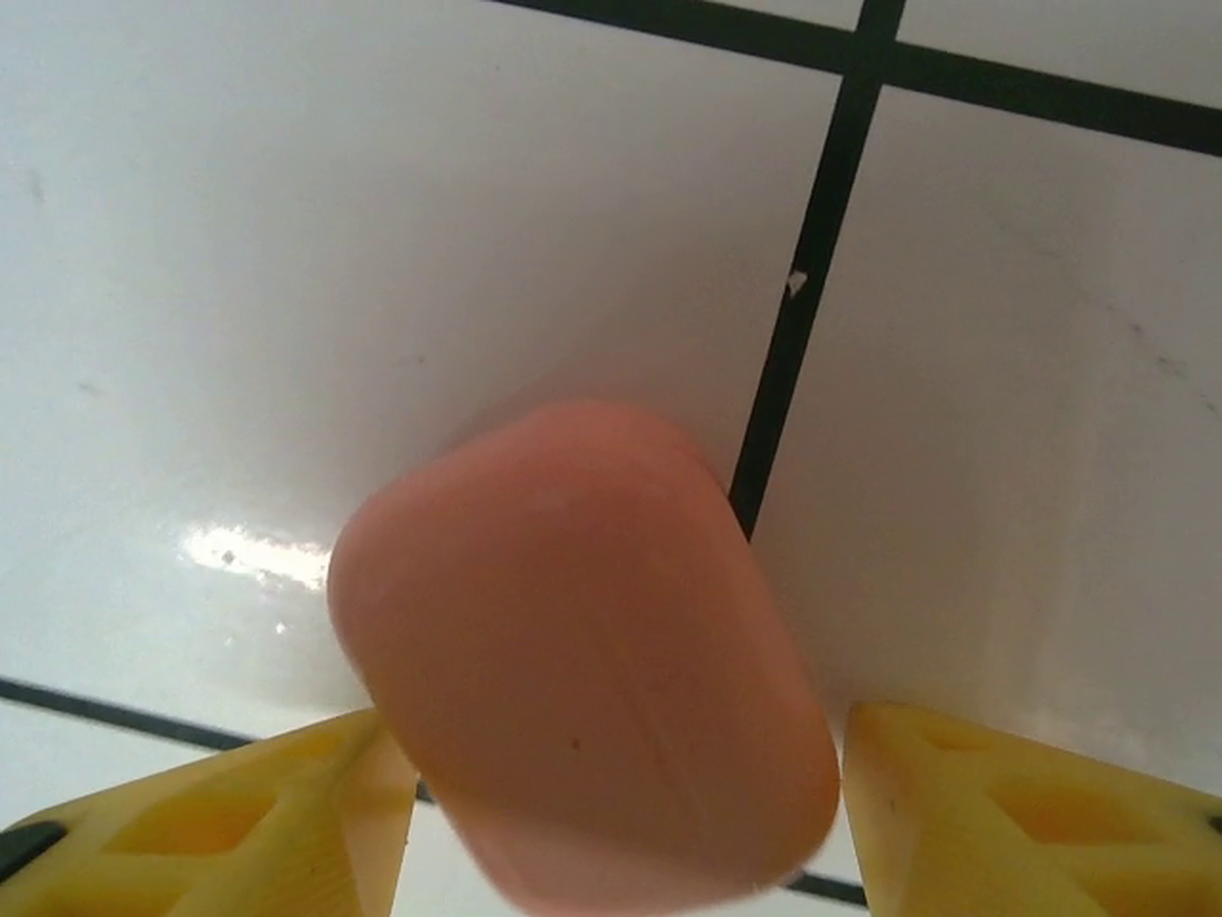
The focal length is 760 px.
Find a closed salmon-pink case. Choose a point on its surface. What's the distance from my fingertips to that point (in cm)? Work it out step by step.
Where the fingertips would meet: at (627, 744), depth ≈ 9.3 cm
Closed salmon-pink case: at (583, 669), depth ≈ 7.4 cm
Forward = object depth − fingertip depth = 7.4 − 9.3 = -1.9 cm
Right of the fingertips ≈ -0.5 cm
Down from the fingertips ≈ -1.5 cm
Straight-line distance = √(forward² + right² + down²) = √((-1.9)² + (-0.5)² + (-1.5)²) = 2.5 cm
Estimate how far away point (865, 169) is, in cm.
7.6
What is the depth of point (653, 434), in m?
0.079
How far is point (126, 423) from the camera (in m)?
0.092
